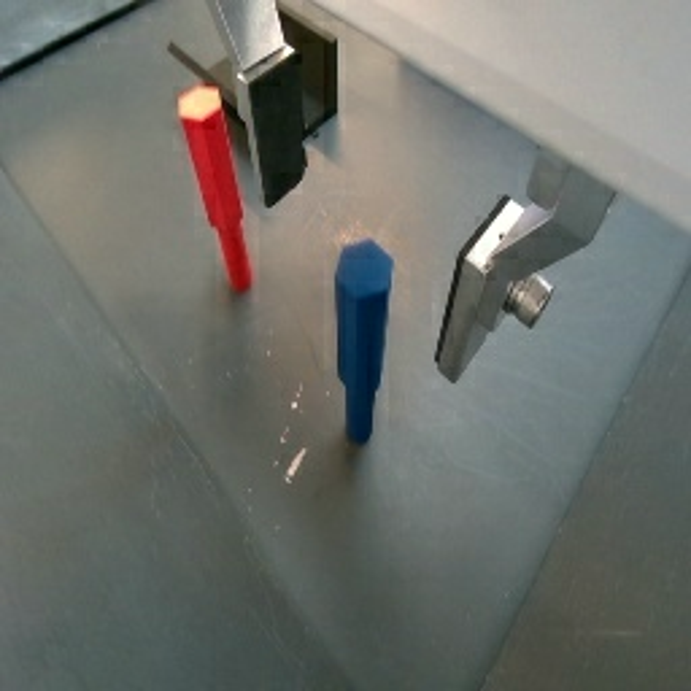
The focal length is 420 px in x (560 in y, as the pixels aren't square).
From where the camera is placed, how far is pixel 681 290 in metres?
0.267

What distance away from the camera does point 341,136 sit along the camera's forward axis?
35.7 cm

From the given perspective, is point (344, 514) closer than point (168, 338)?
Yes

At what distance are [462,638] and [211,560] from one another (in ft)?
0.388

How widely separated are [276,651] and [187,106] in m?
0.193

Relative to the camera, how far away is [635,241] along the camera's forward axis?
298 mm

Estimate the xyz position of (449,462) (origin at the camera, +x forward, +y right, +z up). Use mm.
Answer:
(231, 61, -48)

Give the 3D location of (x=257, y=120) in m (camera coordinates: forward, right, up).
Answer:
(0.153, -0.029, 0.062)

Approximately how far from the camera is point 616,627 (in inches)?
6.34

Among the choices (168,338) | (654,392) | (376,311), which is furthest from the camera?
(168,338)

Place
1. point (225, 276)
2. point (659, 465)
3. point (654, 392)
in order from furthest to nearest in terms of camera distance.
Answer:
1. point (225, 276)
2. point (654, 392)
3. point (659, 465)

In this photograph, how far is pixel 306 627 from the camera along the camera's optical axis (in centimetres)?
19.8

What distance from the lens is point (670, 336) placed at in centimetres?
24.6

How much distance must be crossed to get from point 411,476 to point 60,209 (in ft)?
1.008

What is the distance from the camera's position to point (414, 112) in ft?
1.214

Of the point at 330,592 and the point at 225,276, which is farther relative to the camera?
the point at 225,276

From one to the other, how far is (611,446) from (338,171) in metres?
0.235

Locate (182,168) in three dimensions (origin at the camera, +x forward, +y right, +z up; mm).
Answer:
(345, -128, 109)

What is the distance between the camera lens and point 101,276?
296 millimetres

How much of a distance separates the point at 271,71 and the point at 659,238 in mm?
296

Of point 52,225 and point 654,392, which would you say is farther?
point 52,225

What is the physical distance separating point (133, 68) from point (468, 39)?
445mm

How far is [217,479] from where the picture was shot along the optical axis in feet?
0.754
